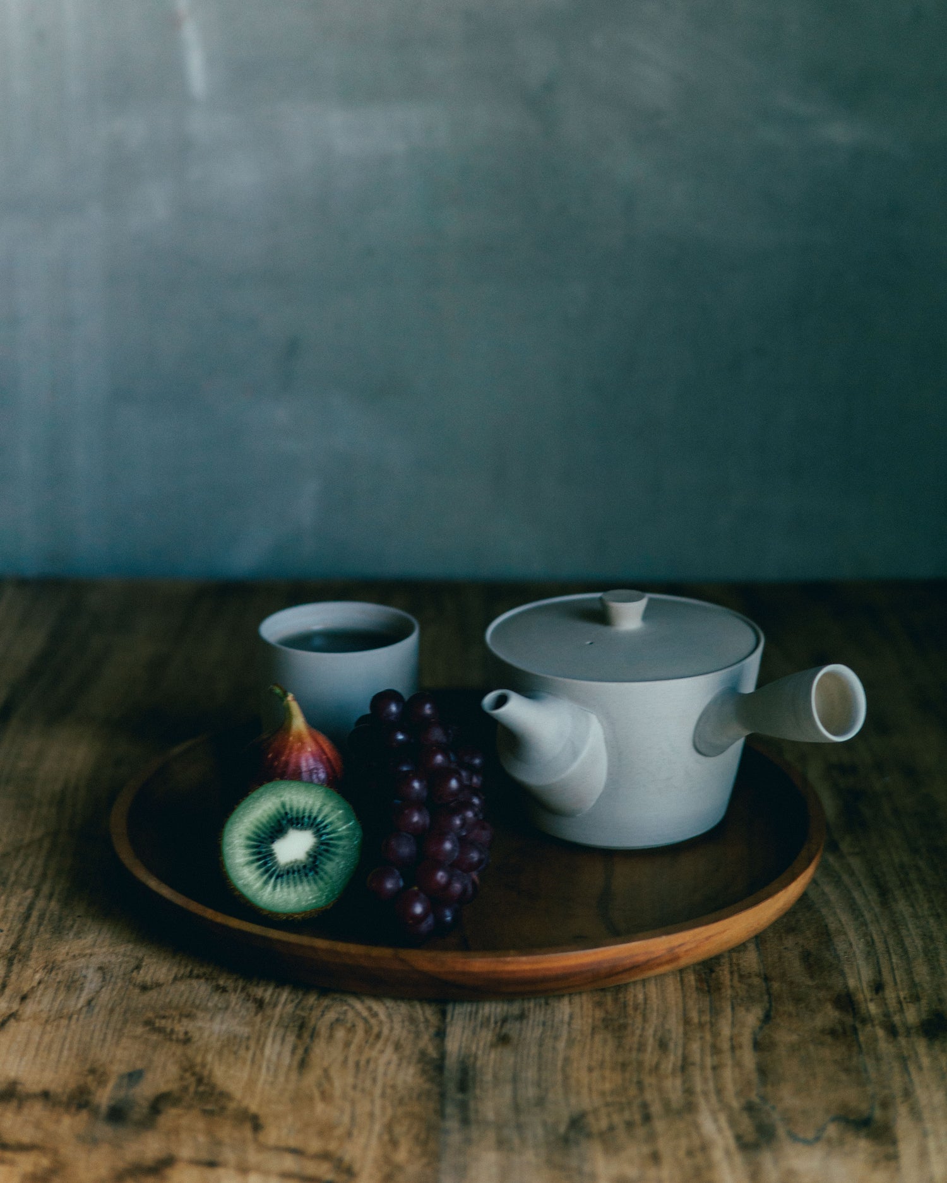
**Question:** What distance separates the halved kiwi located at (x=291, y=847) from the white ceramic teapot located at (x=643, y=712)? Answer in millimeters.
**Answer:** About 144 mm

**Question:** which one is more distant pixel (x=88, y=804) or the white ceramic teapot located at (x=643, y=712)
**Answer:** Pixel (x=88, y=804)

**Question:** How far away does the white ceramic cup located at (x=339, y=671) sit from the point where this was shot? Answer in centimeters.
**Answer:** About 71.1 cm

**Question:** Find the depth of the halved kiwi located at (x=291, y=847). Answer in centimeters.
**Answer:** About 63.0 cm

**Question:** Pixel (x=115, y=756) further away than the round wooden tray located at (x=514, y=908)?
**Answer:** Yes

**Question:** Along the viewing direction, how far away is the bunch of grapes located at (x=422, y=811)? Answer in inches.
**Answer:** About 24.7 in

